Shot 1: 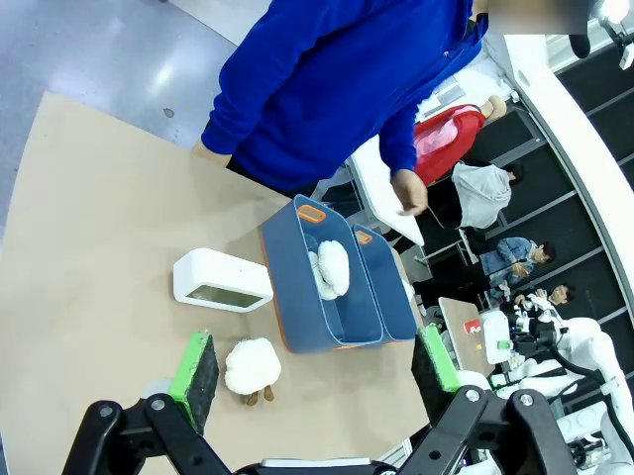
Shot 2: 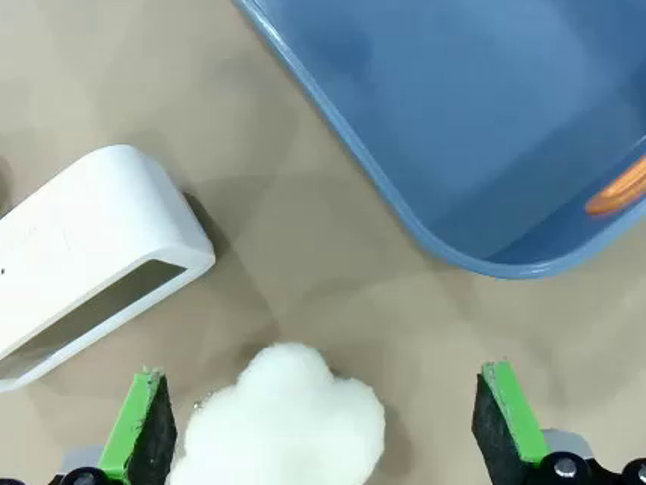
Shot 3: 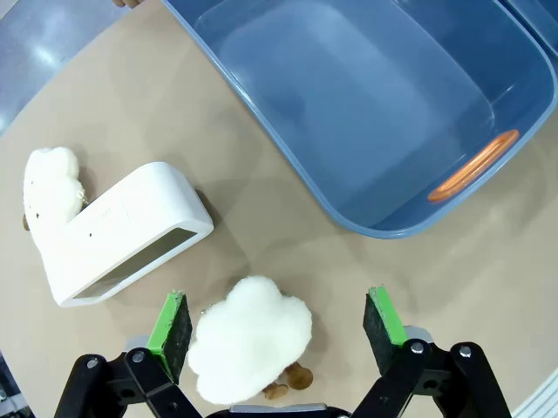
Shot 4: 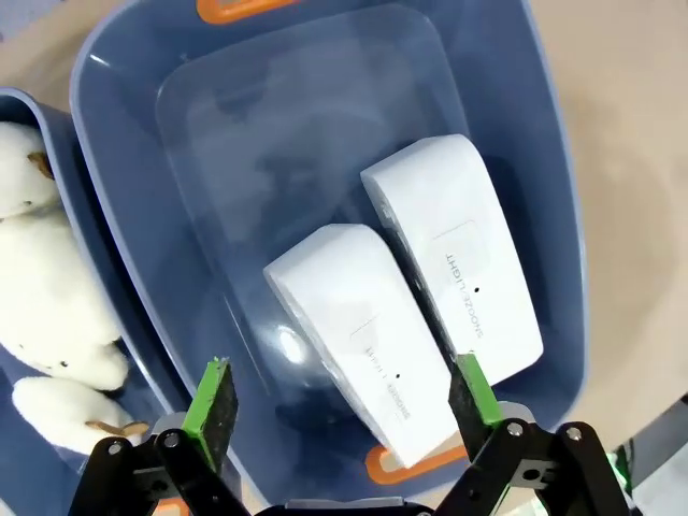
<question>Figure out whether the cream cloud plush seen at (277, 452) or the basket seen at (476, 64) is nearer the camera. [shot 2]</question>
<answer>The cream cloud plush</answer>
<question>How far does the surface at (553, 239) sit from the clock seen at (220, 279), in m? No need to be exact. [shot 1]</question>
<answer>About 4.69 metres</answer>
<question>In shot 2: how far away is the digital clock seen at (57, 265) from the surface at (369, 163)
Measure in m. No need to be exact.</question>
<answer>About 0.12 metres</answer>
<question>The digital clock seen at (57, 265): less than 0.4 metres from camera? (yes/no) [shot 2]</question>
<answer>Yes</answer>
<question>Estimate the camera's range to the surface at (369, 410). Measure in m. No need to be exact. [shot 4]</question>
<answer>About 0.18 metres</answer>
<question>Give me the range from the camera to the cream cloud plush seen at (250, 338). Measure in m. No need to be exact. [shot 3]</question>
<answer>About 0.20 metres</answer>
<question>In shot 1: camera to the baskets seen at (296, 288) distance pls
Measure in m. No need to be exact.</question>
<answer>About 0.58 metres</answer>
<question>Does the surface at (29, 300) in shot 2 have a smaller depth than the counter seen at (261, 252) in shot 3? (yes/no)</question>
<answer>Yes</answer>
